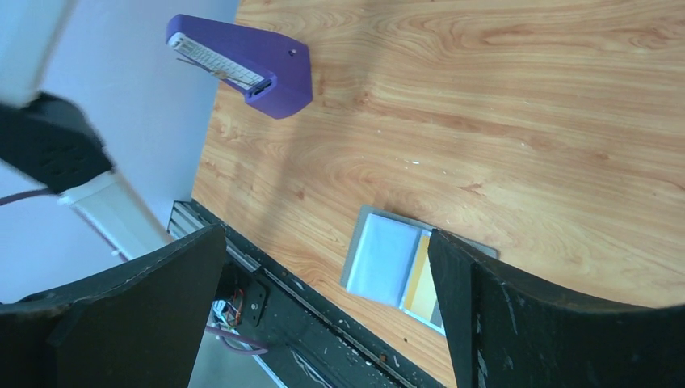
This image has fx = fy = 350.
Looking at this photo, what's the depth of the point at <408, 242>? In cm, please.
I'd estimate 38.7 cm.
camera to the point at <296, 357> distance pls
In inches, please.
Its depth is about 19.5 in.
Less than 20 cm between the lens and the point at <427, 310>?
No.
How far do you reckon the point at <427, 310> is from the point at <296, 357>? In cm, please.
My estimate is 23.0 cm.
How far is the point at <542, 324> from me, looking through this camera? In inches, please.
The camera is 2.6 in from the point at <542, 324>.
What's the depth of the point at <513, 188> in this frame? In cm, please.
33.3 cm or so.
